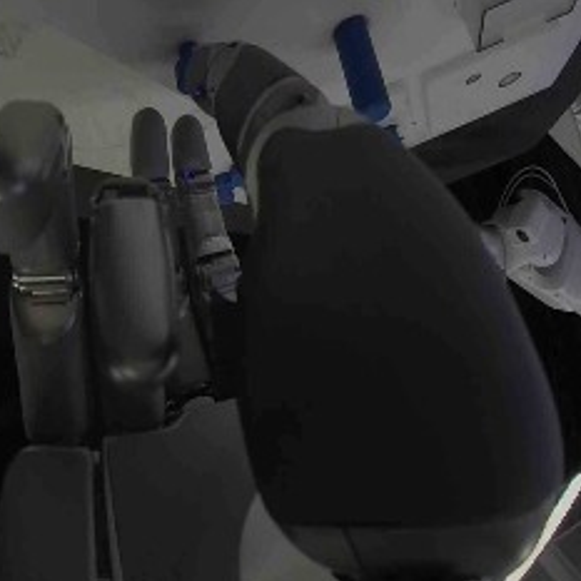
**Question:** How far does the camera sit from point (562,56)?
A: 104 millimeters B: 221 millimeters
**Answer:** B: 221 millimeters

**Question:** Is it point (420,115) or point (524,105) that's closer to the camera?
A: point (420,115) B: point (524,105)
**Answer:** A: point (420,115)

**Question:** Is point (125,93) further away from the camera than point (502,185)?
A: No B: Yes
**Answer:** A: No

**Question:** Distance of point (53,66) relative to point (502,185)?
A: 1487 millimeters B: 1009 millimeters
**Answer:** A: 1487 millimeters

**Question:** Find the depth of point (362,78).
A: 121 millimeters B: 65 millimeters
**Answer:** A: 121 millimeters

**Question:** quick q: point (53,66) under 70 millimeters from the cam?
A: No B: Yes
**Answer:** A: No

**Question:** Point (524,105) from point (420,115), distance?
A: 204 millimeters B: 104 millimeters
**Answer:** A: 204 millimeters

